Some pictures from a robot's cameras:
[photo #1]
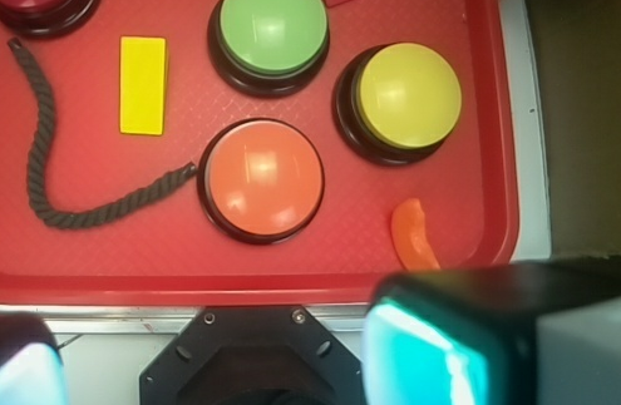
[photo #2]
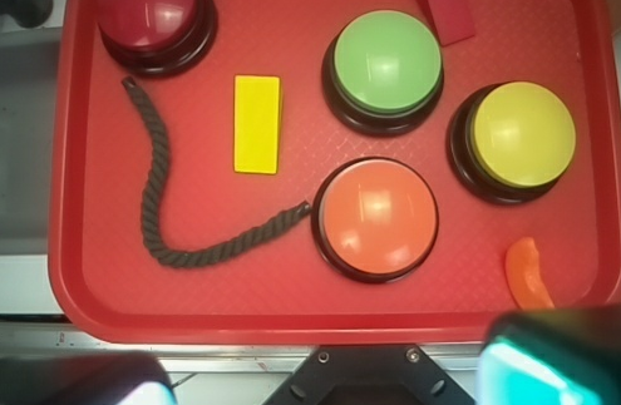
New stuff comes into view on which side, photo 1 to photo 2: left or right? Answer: Left.
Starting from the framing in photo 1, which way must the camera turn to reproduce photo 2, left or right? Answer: Left.
